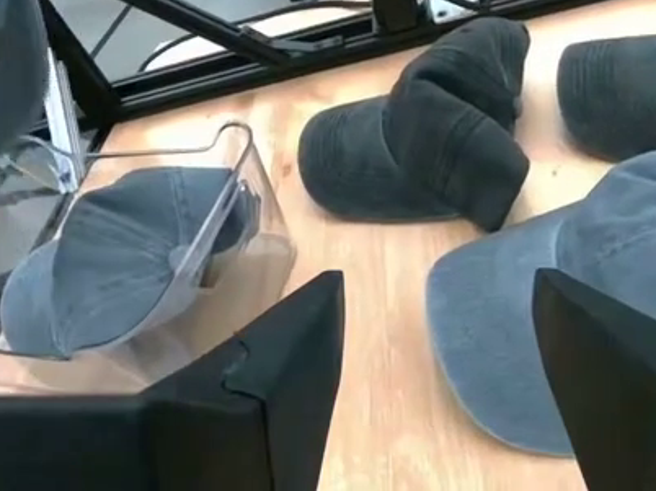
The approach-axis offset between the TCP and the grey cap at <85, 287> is 15.2 centimeters.
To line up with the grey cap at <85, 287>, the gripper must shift left.
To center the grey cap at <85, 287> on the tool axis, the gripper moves 17.4 centimeters left and 8.8 centimeters down.
